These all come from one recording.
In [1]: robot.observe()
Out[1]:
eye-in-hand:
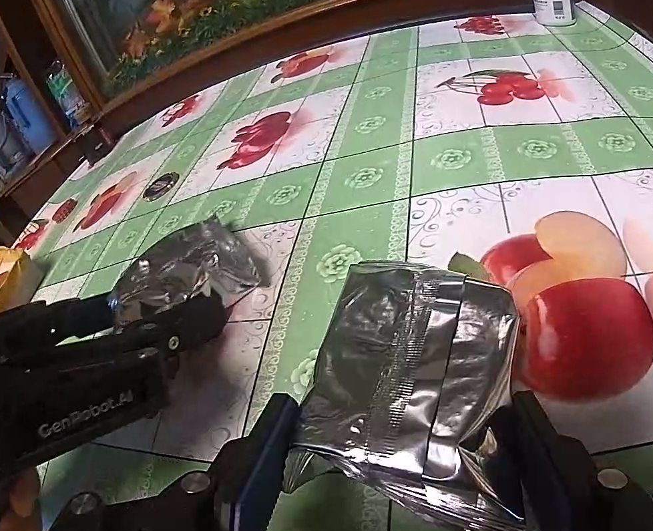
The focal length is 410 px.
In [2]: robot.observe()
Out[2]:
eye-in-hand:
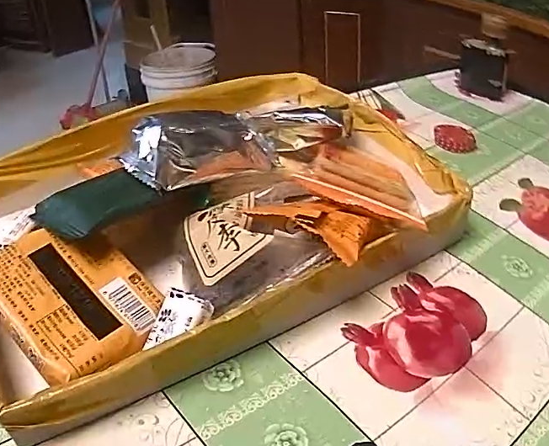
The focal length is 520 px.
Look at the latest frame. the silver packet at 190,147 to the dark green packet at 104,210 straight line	5.9 cm.
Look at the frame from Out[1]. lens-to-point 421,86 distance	30.1 cm.
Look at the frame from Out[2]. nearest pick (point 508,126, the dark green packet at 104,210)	The dark green packet at 104,210.
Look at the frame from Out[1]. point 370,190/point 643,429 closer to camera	Point 643,429.
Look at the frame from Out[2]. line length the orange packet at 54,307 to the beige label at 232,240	9.1 cm.
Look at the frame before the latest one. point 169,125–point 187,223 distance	30.6 cm.
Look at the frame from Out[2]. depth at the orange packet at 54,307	22.3 cm.
